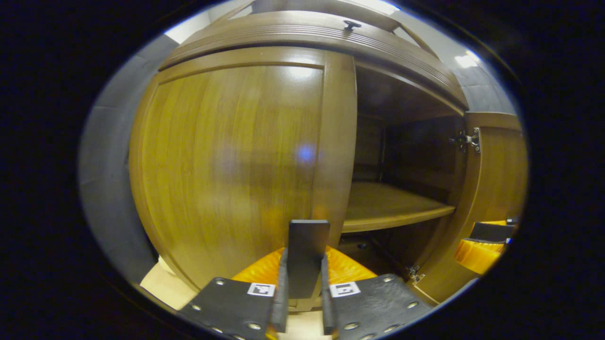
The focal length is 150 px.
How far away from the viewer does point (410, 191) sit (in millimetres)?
334

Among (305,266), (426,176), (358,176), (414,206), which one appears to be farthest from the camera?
(358,176)

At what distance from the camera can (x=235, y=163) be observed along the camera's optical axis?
4.88 inches

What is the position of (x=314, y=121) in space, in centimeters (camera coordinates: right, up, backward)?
(1.2, 5.1, -12.6)

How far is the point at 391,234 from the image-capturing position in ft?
1.303

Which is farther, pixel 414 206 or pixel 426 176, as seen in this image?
pixel 426 176

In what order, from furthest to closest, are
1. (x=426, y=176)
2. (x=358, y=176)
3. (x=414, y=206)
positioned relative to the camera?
1. (x=358, y=176)
2. (x=426, y=176)
3. (x=414, y=206)

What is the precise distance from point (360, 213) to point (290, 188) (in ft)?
0.360

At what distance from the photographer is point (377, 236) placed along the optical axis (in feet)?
1.578

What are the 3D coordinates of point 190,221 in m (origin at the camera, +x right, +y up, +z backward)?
(-0.122, -0.062, -0.127)

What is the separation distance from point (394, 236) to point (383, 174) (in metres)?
0.259

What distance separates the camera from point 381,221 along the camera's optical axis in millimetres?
154

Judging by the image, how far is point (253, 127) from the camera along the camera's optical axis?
0.121m

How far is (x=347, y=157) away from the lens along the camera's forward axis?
0.438ft

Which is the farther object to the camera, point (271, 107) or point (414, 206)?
point (414, 206)

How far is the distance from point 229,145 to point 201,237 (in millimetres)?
122

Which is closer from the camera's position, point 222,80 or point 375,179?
point 222,80

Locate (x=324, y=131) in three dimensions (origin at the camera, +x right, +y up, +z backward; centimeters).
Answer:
(2.1, 4.1, -12.8)

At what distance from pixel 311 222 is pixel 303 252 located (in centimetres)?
3.1

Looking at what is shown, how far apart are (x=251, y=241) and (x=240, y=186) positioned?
0.068 m

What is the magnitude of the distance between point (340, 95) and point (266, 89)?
0.226ft

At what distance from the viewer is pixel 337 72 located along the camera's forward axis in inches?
4.69

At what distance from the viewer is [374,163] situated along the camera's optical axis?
52.2cm
